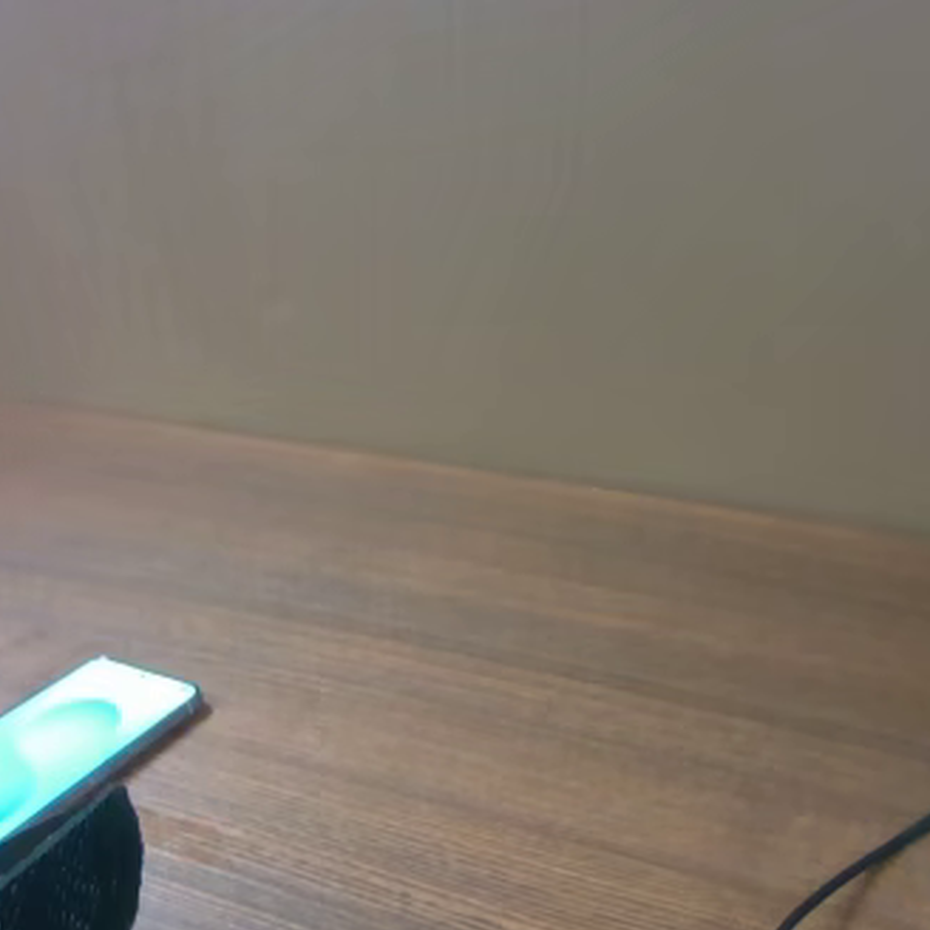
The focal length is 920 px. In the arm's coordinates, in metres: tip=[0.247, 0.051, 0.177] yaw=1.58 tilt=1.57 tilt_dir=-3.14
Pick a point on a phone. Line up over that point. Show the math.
Phone: at (41, 755)
Where the gripper would land: below the picture
Gap right in the picture ≈ -0.214 m
Gap up in the picture ≈ 0.223 m
Picture right, in the arm's axes = (cos(yaw), sin(yaw)) = (cos(1.58), sin(1.58)) = (-0.009, 1.000)
Picture up, in the arm's axes = (-sin(yaw), cos(yaw)) = (-1.000, -0.009)
Move = gap right * picture right + gap up * picture up = -0.214 * (-0.009, 1.000) + 0.223 * (-1.000, -0.009) = (-0.221, -0.216) m
New position = tip + move = (0.247, 0.051) + (-0.221, -0.216) = (0.026, -0.165) m
Distance to move = sqrt((-0.221)^2 + (-0.216)^2) = 0.309 m
Lined up to begin with (within 0.02 m)? 0.309 >= 0.02, so no
